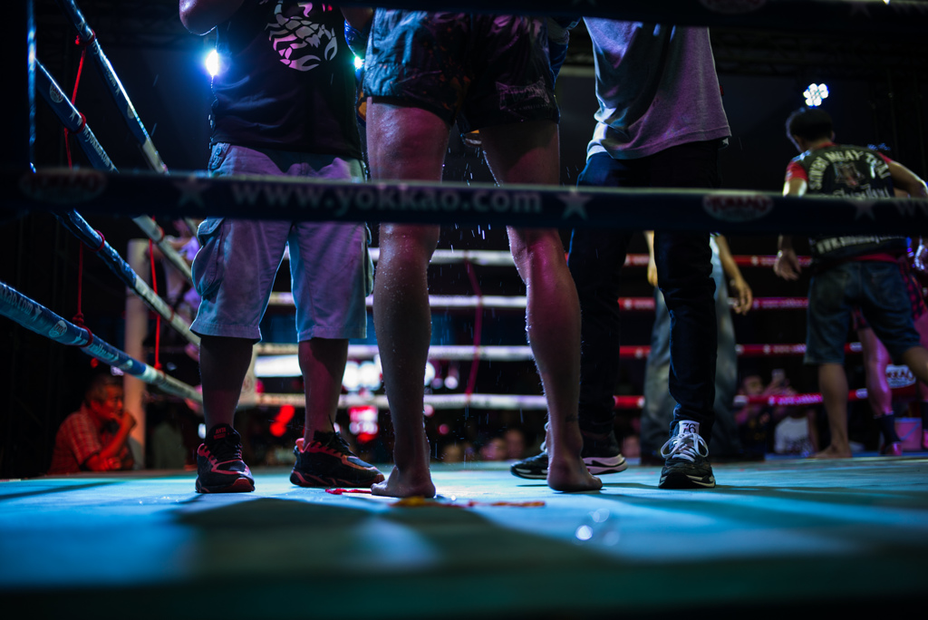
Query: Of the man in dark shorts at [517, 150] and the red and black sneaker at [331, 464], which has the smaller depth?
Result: The man in dark shorts
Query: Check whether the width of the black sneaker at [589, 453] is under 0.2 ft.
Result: No
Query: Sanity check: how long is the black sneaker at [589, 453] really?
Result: 1.0 ft
